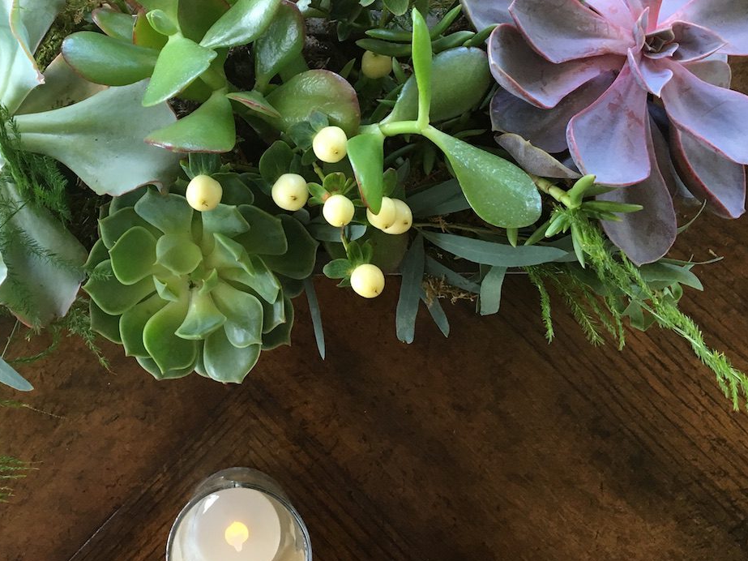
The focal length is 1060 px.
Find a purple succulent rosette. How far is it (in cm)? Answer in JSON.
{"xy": [629, 66], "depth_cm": 40.9}
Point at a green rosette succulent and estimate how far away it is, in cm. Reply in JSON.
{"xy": [197, 281], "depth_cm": 41.5}
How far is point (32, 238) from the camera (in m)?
0.425
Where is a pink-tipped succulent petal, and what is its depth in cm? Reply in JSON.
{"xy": [540, 70], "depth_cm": 40.2}
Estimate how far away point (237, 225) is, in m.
0.385
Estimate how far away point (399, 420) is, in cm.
56.0
